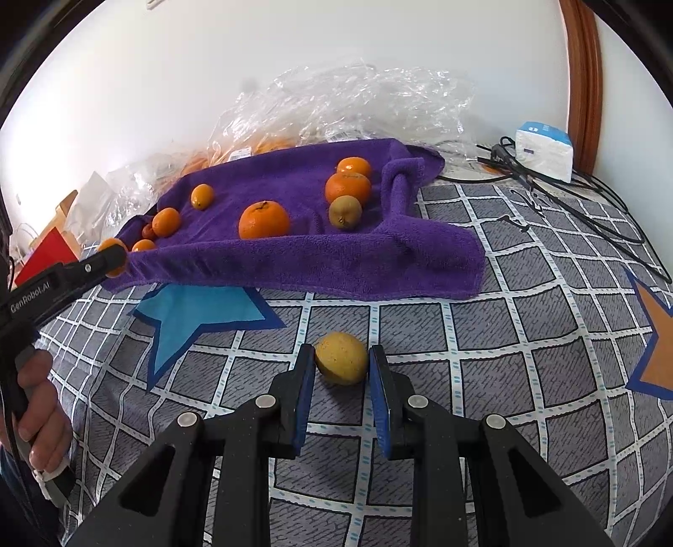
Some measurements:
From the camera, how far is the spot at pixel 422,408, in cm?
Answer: 7.3 cm
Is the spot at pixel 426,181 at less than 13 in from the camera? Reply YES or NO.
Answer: YES
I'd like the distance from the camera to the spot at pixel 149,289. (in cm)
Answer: 20.7 cm
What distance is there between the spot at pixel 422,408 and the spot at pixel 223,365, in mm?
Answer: 120 mm
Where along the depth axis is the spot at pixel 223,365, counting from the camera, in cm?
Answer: 14.1 cm
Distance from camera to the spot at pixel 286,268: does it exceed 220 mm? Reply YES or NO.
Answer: NO
